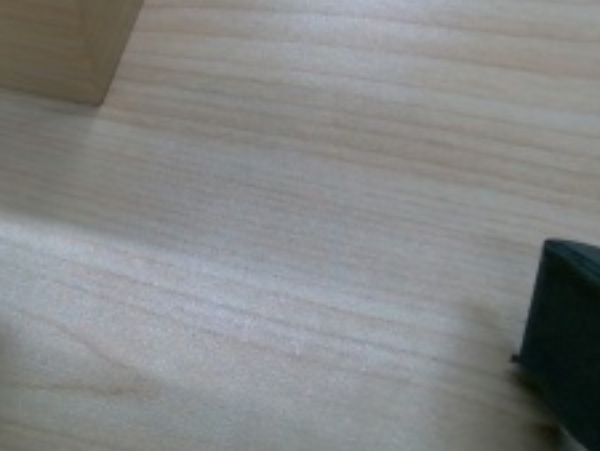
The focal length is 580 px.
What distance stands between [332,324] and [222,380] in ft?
0.069

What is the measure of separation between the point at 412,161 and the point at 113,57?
6.4 centimetres

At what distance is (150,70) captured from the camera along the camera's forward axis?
0.120 m

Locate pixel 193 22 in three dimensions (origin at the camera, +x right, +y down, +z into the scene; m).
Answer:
(-0.024, -0.046, 0.128)

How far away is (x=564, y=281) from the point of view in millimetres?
82

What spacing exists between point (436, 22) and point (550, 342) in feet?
0.266

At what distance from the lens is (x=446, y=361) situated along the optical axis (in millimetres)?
102

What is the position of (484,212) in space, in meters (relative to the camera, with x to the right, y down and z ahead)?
(0.034, -0.003, 0.117)

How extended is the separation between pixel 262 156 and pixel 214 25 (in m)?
0.036

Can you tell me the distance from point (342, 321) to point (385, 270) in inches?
0.50

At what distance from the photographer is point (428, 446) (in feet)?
0.314

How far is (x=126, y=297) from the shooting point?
0.320 feet

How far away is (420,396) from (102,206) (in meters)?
0.064

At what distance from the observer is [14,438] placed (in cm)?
8.4

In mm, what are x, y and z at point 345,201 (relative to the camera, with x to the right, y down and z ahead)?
(8, -5, 113)

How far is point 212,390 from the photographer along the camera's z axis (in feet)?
0.306

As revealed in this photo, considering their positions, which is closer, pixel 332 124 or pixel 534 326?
pixel 534 326

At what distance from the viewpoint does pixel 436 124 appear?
12.5 cm

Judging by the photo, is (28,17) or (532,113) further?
(532,113)

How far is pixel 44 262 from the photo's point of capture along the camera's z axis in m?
0.098
